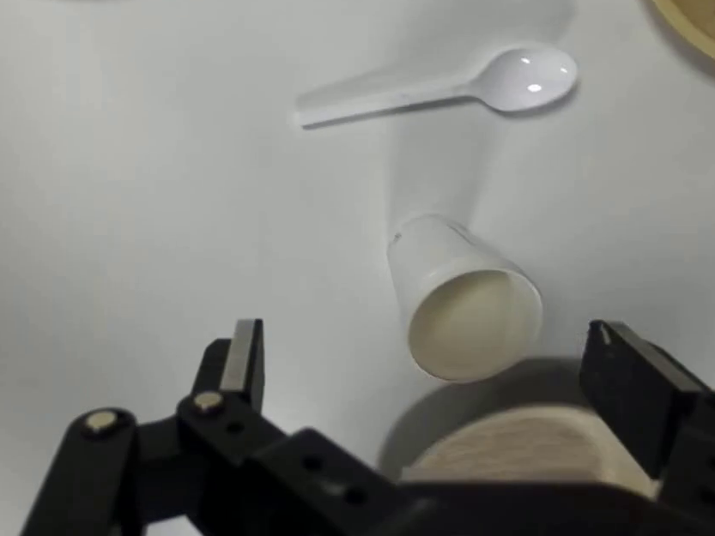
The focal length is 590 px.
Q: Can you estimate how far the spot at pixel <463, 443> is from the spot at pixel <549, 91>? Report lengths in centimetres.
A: 30.0
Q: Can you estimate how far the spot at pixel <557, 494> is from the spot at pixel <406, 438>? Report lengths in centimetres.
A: 42.9
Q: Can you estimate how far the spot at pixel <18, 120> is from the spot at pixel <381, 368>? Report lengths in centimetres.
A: 30.3
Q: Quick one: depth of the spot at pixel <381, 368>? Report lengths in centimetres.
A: 46.2
